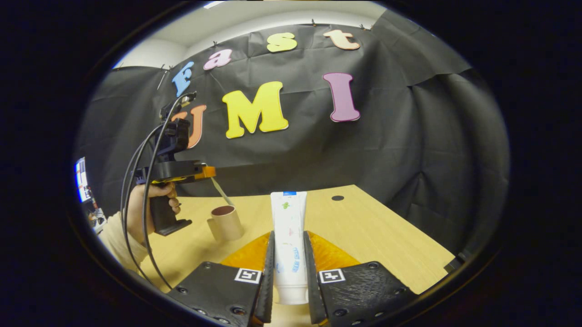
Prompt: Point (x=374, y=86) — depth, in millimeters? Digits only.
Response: 548

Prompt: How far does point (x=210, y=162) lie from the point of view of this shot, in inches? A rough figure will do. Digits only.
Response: 29

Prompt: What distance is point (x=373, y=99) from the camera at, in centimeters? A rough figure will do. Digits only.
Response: 57

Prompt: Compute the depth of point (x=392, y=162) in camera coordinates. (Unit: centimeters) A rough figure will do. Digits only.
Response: 61

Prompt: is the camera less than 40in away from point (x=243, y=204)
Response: yes

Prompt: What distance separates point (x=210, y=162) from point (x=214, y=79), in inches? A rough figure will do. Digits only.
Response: 25

